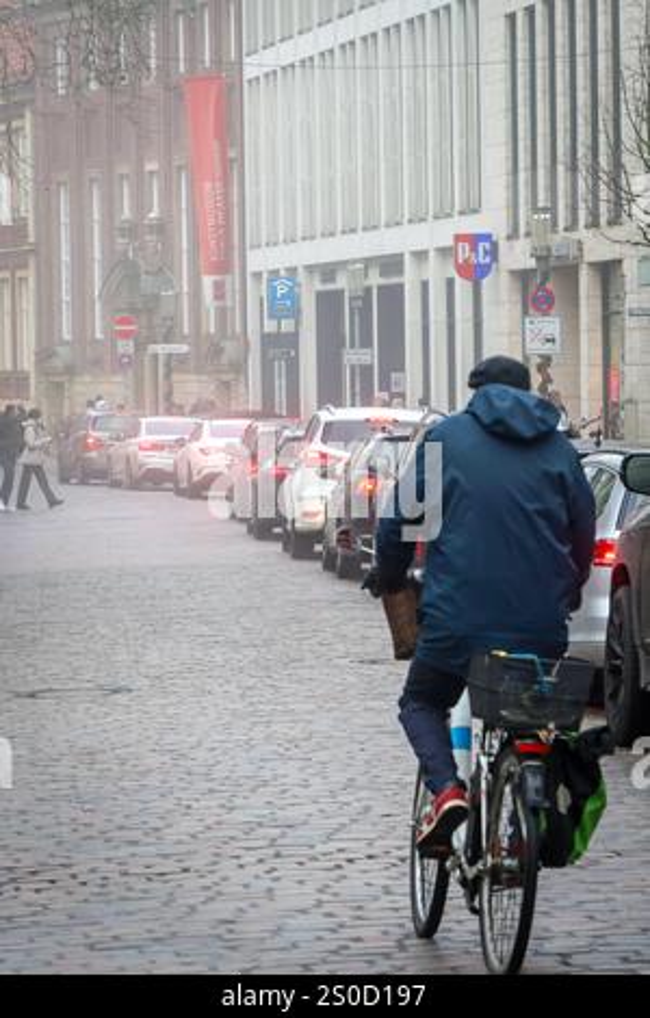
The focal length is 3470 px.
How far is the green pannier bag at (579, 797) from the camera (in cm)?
924.2
